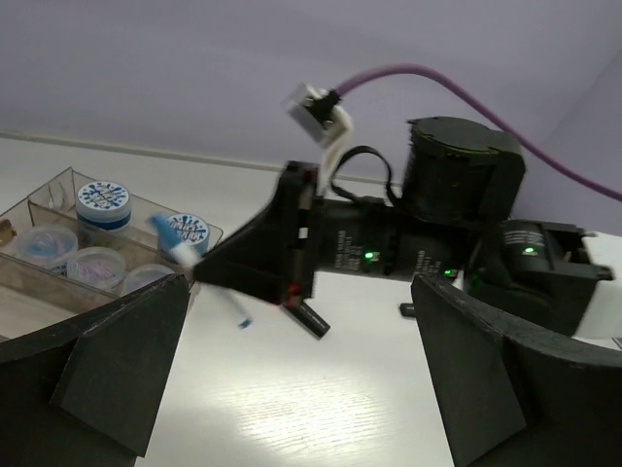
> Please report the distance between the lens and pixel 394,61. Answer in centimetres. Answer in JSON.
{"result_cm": 71.4}
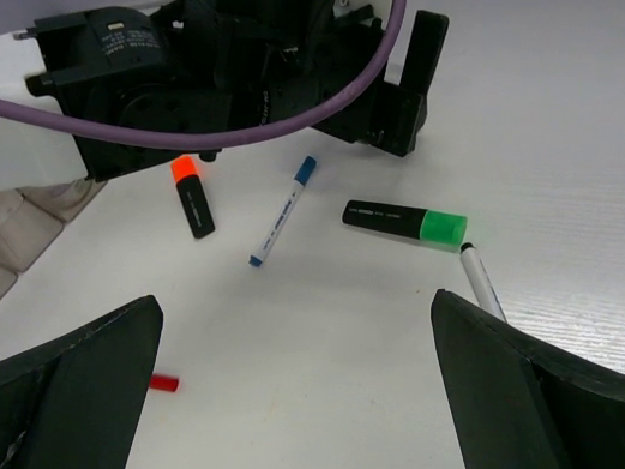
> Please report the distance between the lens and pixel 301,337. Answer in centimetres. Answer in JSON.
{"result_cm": 38.8}
